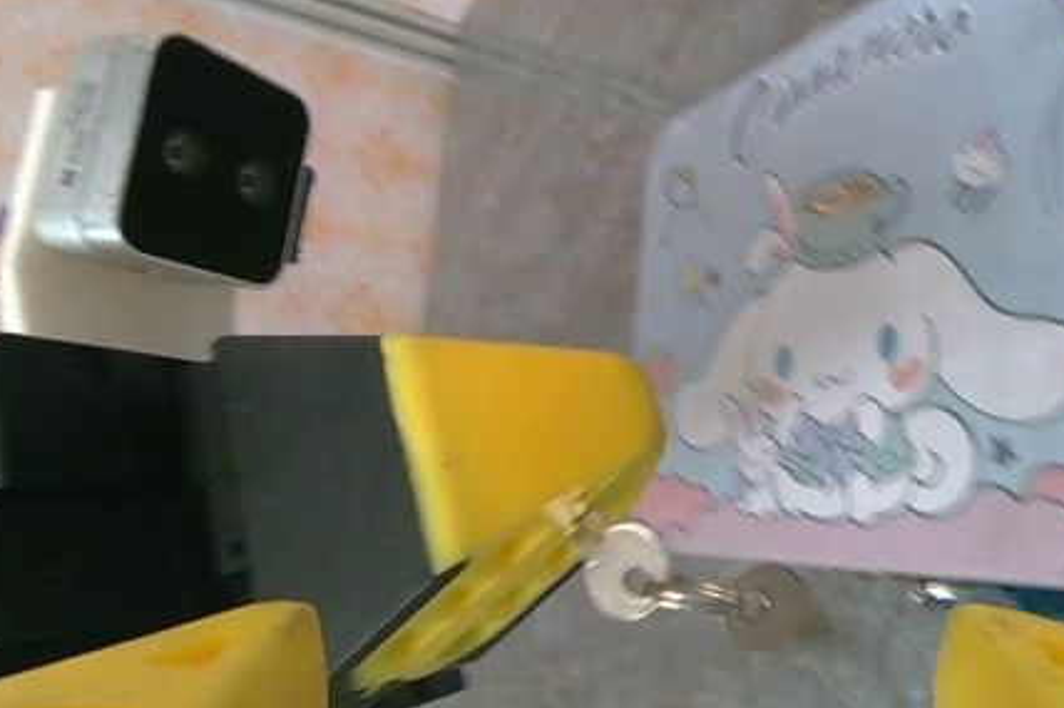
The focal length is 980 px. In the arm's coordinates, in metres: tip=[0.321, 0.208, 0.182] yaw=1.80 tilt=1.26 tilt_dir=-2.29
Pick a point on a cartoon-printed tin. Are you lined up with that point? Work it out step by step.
Cartoon-printed tin: pixel (1018, 195)
Spot straight below the gripper: right of the picture
Error right in the picture ~ -0.014 m
Error up in the picture ~ 0.083 m
Picture right, in the arm's axes = (cos(yaw), sin(yaw)) = (cos(1.80), sin(1.80)) = (-0.227, 0.974)
Picture up, in the arm's axes = (-sin(yaw), cos(yaw)) = (-0.974, -0.227)
Move = error right * picture right + error up * picture up = -0.014 * (-0.227, 0.974) + 0.083 * (-0.974, -0.227) = (-0.078, -0.032) m
Goal = tip + move = (0.321, 0.208) + (-0.078, -0.032) = (0.243, 0.176) m
Distance to move = sqrt((-0.078)**2 + (-0.032)**2) = 0.084 m
Lined up (within 0.02 m)? 0.084 >= 0.02, so no
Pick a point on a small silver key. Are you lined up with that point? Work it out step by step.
Small silver key: pixel (625, 567)
Spot straight below the gripper: right of the picture
Error right in the picture ~ -0.048 m
Error up in the picture ~ 0.015 m
Picture right, in the arm's axes = (cos(yaw), sin(yaw)) = (cos(1.80), sin(1.80)) = (-0.227, 0.974)
Picture up, in the arm's axes = (-sin(yaw), cos(yaw)) = (-0.974, -0.227)
Move = error right * picture right + error up * picture up = -0.048 * (-0.227, 0.974) + 0.015 * (-0.974, -0.227) = (-0.004, -0.050) m
Goal = tip + move = (0.321, 0.208) + (-0.004, -0.050) = (0.317, 0.158) m
Distance to move = sqrt((-0.004)**2 + (-0.050)**2) = 0.050 m
Lined up (within 0.02 m)? 0.050 >= 0.02, so no
